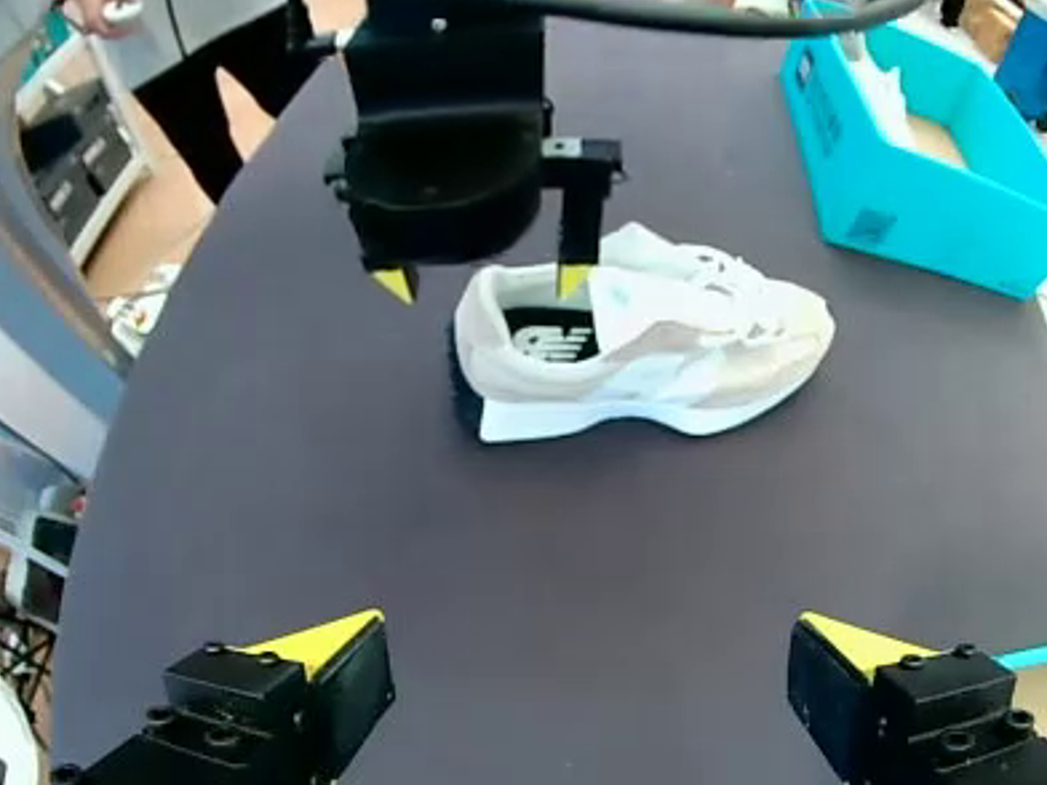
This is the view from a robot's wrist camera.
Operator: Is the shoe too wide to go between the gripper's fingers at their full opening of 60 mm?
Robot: yes
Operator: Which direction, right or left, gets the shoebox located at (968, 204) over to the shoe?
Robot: left
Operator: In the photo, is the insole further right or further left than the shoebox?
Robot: left
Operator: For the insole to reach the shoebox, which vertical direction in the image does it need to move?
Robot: up
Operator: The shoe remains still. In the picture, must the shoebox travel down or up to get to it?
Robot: down
